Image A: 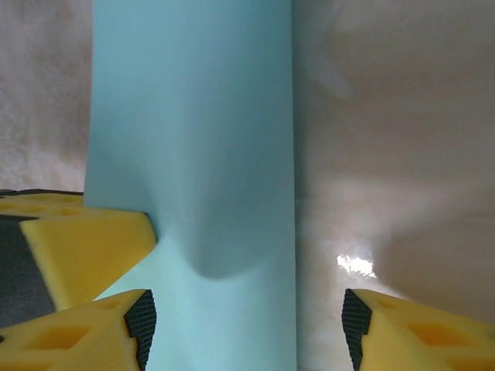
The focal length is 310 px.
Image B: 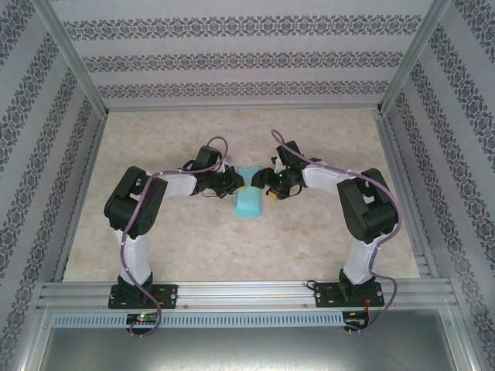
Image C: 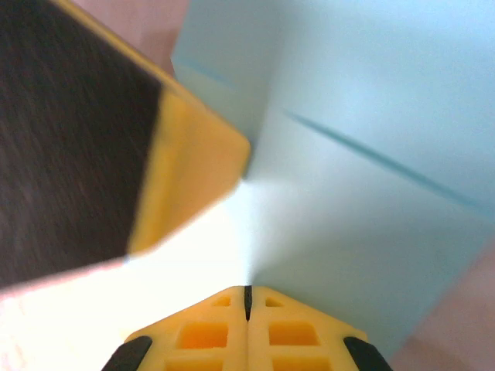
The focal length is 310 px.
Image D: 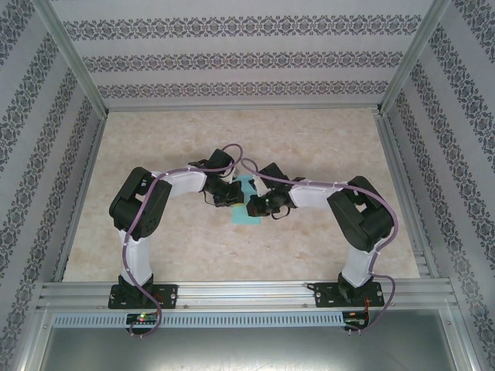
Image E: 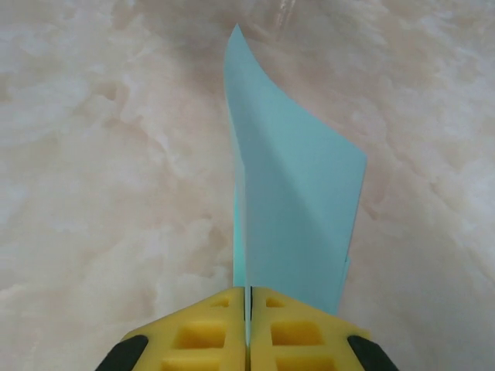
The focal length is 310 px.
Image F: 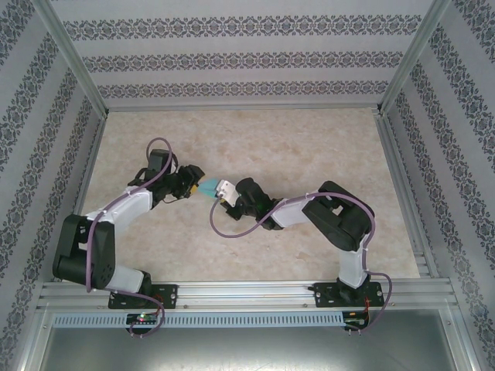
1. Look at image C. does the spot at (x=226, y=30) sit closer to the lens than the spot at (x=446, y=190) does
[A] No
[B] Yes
A
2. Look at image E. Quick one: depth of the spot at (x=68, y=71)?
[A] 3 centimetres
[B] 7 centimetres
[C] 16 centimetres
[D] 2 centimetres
C
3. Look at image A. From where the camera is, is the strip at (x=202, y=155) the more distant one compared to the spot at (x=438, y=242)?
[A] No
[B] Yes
B
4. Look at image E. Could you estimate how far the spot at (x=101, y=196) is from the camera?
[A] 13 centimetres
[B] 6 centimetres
A
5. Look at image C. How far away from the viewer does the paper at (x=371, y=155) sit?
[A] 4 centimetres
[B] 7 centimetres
B
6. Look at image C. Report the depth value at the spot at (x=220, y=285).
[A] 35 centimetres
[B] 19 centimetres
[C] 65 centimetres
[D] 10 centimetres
D
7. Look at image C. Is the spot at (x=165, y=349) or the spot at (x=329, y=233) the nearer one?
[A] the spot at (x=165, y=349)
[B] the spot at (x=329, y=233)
A
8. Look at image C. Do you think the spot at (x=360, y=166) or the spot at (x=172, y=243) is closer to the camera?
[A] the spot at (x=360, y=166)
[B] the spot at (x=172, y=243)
A
